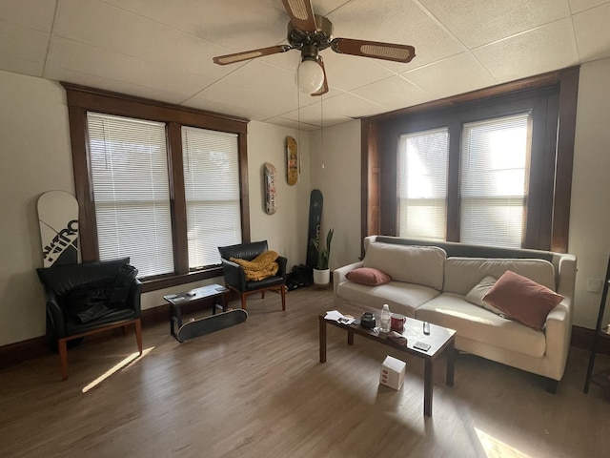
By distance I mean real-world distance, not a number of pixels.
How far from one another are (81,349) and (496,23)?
4234 mm

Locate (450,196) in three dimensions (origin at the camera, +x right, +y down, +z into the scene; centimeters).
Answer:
(180, -41, 353)

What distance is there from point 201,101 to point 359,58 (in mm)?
1890

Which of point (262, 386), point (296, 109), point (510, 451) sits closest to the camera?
point (510, 451)

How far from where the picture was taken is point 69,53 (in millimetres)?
2119

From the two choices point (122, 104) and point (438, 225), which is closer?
point (122, 104)

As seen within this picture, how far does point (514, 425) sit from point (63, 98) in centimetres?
439

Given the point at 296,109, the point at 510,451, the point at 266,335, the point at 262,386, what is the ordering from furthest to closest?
the point at 296,109 > the point at 266,335 > the point at 262,386 > the point at 510,451

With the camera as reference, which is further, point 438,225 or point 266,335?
point 438,225

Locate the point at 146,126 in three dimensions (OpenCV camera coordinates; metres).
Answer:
(-1.79, -1.16, 3.21)

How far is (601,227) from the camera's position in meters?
2.47

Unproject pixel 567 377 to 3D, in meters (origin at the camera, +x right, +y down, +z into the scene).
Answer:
(2.01, 1.13, 2.18)

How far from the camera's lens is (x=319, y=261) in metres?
4.53

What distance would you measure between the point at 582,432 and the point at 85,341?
3.99 m

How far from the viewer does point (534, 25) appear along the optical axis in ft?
6.03

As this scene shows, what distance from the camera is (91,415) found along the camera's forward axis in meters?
1.88

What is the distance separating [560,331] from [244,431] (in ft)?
7.06

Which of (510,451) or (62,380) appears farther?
(62,380)

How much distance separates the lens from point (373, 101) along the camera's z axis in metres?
3.32

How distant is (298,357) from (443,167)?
2848mm

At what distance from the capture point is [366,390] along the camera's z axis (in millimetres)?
2066

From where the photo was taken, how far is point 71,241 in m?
2.74

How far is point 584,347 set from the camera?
8.41ft
